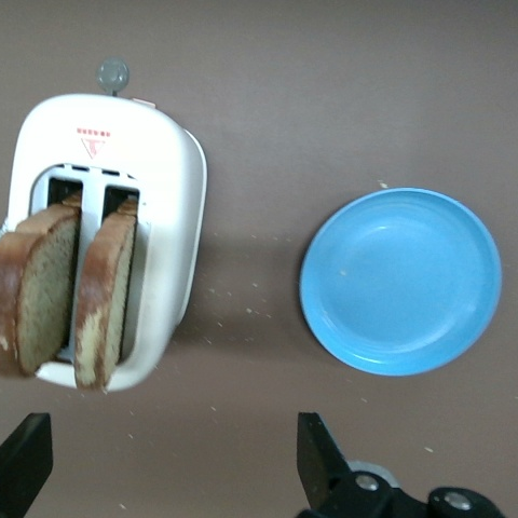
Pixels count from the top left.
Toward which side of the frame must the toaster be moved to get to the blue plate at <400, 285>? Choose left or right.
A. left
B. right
B.
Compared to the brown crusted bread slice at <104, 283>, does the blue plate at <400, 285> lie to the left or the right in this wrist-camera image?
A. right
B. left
A.
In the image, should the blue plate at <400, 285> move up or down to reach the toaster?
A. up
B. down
A.
